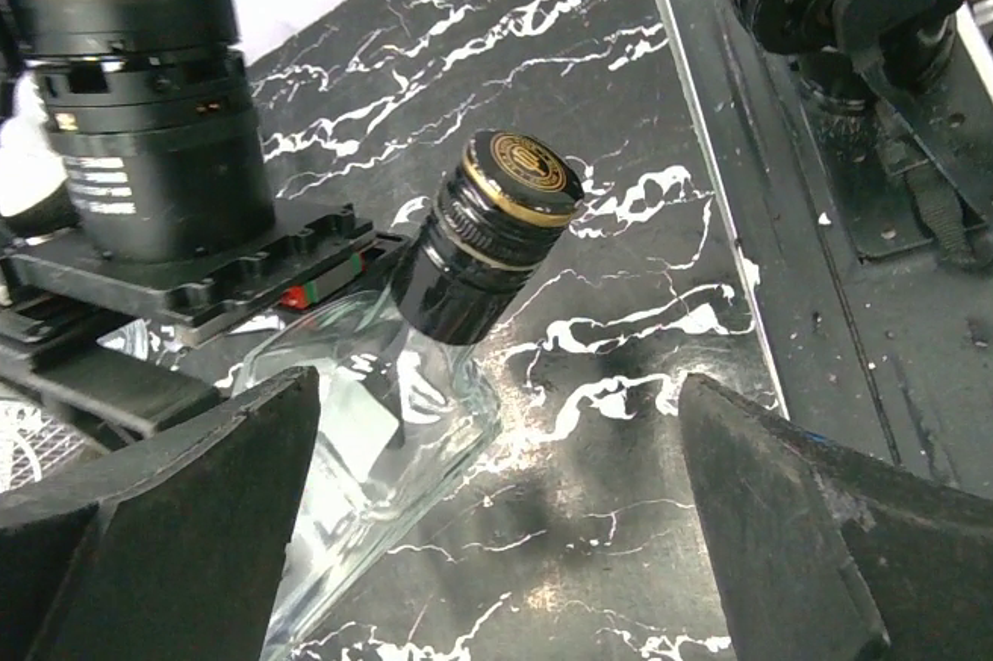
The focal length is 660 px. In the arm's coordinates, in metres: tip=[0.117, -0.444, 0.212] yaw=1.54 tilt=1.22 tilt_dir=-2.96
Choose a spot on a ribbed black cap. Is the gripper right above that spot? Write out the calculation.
Ribbed black cap: at (513, 177)
Spot straight below the gripper: (707, 441)
Gap right in the picture ≈ 0.017 m (as if seen from straight overhead; perspective puts the point's pixel left of the landing spot)
Gap up in the picture ≈ 0.038 m
Picture right, in the arm's axes = (cos(yaw), sin(yaw)) = (cos(1.54), sin(1.54)) = (0.031, 1.000)
Picture up, in the arm's axes = (-sin(yaw), cos(yaw)) = (-1.000, 0.031)
Move = gap right × picture right + gap up × picture up = 0.017 × (0.031, 1.000) + 0.038 × (-1.000, 0.031) = (-0.037, 0.018) m
Goal = tip + move = (0.117, -0.444) + (-0.037, 0.018) = (0.080, -0.426) m
Distance to move = √((-0.037)² + 0.018²) = 0.041 m
Lined up (within 0.02 m)? 0.041 ≥ 0.02, so no
